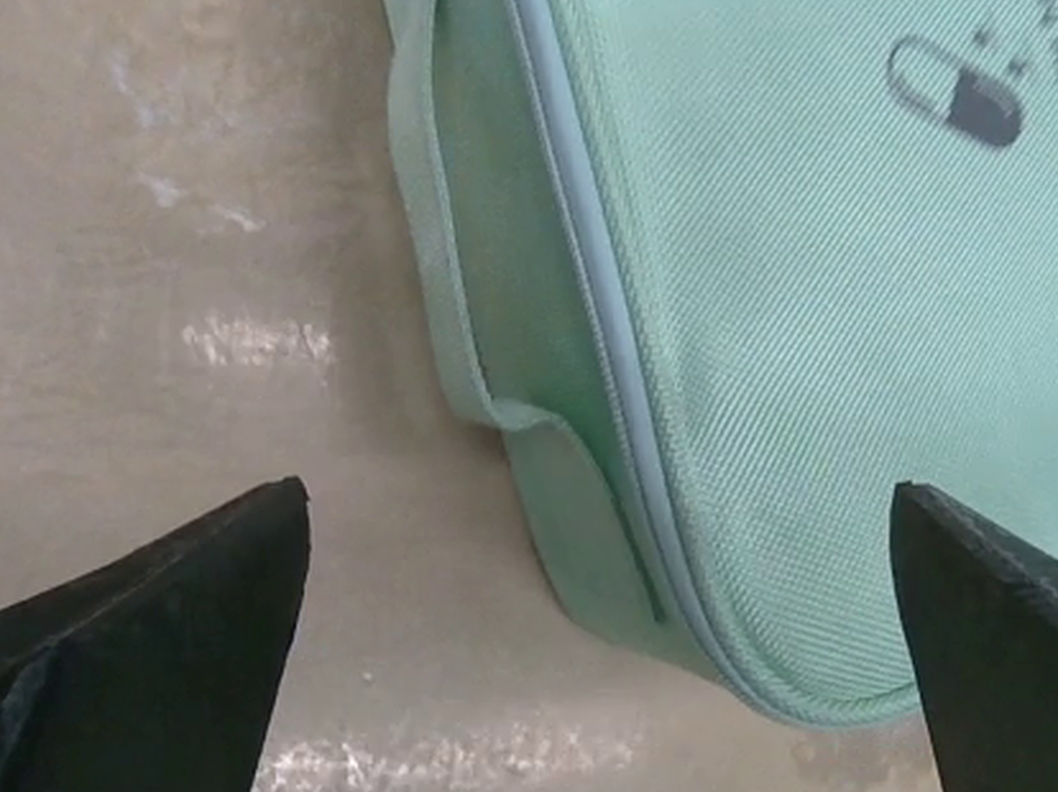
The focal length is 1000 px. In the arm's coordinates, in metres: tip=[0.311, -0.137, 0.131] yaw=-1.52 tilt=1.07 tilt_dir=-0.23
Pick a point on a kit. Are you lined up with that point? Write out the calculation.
Kit: at (890, 182)
Where the gripper would land if lowered straight down: (402, 505)
Error right in the image ≈ 0.078 m
Error up in the image ≈ 0.067 m
Image right, in the arm's axes = (cos(yaw), sin(yaw)) = (cos(-1.52), sin(-1.52)) = (0.051, -0.999)
Image up, in the arm's axes = (-sin(yaw), cos(yaw)) = (0.999, 0.051)
Move = error right × image right + error up × image up = 0.078 × (0.051, -0.999) + 0.067 × (0.999, 0.051) = (0.071, -0.075) m
Goal = tip + move = (0.311, -0.137) + (0.071, -0.075) = (0.382, -0.212) m
Distance to move = √(0.071² + (-0.075)²) = 0.103 m
Lined up (within 0.02 m)? 0.103 ≥ 0.02, so no
